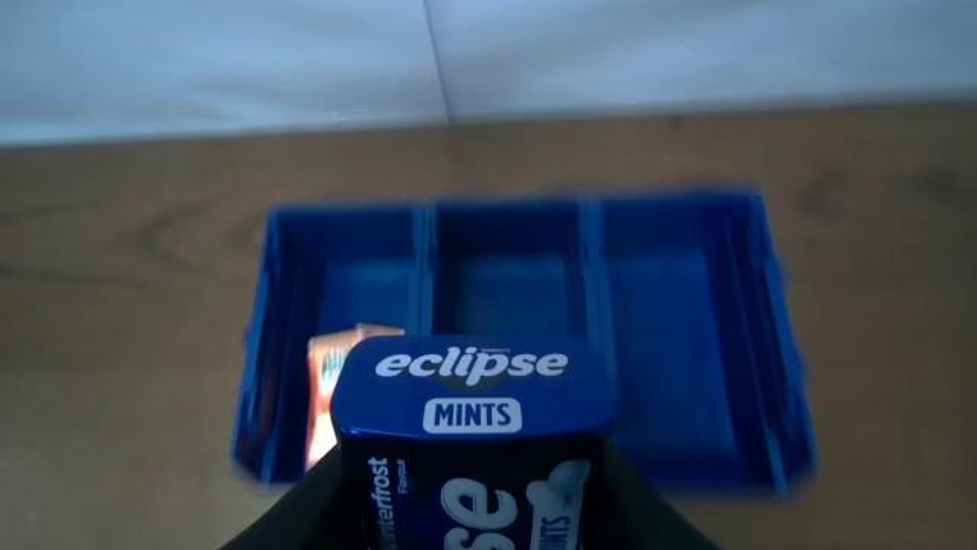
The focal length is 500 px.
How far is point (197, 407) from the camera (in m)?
0.354
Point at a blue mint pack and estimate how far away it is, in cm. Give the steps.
Location: (473, 414)
Edges: (339, 443), (603, 443)
Span in the image = 603 - 339 = 264 px
Real span ≈ 3.4 cm
Distance = focal length * real span / span in the image = 500 * 3.4 / 264 = 6.4 cm
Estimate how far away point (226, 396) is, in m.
0.355
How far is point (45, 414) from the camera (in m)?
0.360
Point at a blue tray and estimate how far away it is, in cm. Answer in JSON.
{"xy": [638, 274], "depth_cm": 36.0}
